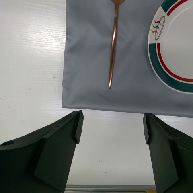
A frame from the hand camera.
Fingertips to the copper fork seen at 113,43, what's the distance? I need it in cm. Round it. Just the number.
19
